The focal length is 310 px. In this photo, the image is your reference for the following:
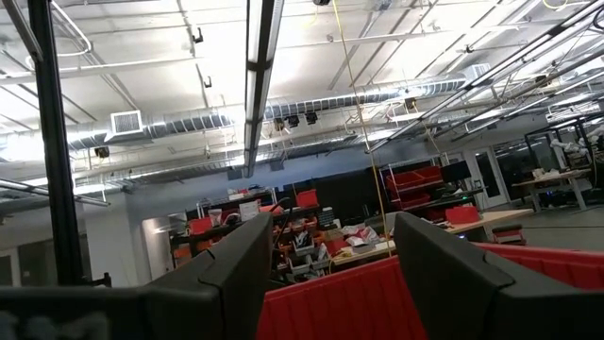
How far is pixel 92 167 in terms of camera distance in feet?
15.06

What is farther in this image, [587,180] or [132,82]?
[587,180]

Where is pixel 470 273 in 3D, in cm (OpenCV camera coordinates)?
(3.6, 2.2, 6.5)

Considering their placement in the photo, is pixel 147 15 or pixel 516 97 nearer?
pixel 147 15

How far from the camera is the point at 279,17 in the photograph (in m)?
1.82

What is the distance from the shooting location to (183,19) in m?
2.75

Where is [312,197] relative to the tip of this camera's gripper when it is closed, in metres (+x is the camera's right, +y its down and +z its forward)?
(0.067, 0.191, 2.332)

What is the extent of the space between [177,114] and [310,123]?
2.04 metres

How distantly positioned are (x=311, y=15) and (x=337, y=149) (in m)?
2.80

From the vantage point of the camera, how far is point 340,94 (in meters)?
4.46

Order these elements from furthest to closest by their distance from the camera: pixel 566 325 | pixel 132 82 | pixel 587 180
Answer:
pixel 587 180, pixel 132 82, pixel 566 325

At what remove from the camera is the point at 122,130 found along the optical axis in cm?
380.4

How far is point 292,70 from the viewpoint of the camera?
3.83 meters

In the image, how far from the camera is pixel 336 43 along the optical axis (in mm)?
3536

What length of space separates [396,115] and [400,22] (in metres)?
2.06

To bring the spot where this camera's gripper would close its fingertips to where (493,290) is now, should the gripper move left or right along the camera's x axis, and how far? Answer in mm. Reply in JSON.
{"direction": "right", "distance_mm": 26}

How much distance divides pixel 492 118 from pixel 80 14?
6174mm

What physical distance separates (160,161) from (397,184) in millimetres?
3898

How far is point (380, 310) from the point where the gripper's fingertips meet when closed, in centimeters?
44.6

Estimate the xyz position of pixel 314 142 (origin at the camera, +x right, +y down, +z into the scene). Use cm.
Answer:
(20.3, -51.1, 533.2)

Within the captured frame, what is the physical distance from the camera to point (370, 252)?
7.676 feet

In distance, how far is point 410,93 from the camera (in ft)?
15.17

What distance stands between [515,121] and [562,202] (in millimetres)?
1627

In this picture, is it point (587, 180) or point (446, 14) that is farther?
point (587, 180)

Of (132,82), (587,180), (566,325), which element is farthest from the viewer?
(587,180)

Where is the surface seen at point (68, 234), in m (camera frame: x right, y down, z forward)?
(-0.502, 0.135, 0.648)

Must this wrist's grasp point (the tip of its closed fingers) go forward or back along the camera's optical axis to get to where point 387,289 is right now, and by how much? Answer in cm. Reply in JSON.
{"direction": "forward", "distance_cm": 39.3}
